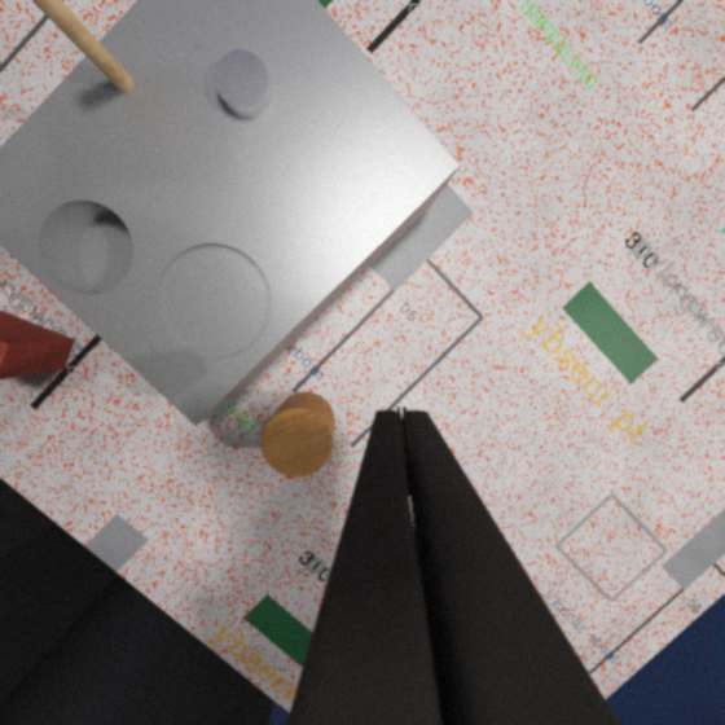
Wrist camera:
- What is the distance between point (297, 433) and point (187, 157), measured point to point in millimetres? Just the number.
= 137
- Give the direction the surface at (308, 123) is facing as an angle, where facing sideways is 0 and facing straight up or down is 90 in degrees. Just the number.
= 90
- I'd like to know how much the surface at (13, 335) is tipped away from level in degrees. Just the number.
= 90
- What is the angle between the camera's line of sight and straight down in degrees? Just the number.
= 7
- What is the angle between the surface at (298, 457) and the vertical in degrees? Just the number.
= 90
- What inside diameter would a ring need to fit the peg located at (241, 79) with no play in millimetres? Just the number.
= 22
